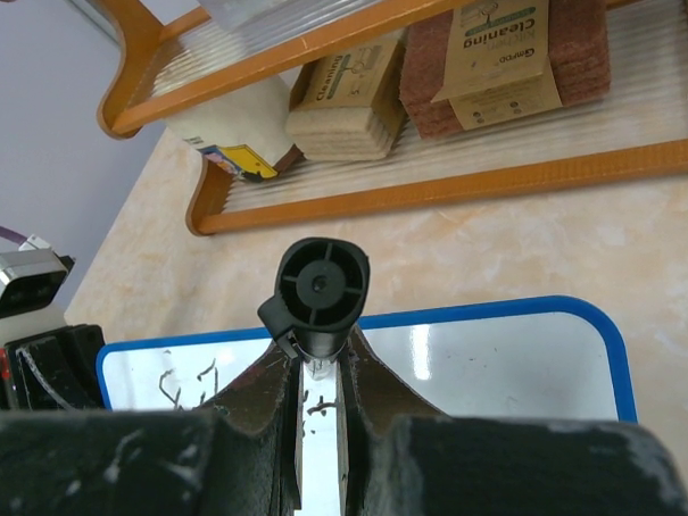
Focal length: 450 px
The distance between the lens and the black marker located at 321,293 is 76 mm.
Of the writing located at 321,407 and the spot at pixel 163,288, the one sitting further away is the spot at pixel 163,288.
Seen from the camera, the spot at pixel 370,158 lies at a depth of 428 mm.
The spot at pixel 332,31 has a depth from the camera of 300 mm.
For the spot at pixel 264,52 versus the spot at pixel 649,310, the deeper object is the spot at pixel 264,52.
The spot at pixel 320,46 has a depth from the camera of 301 mm.
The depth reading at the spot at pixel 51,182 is 670 mm.
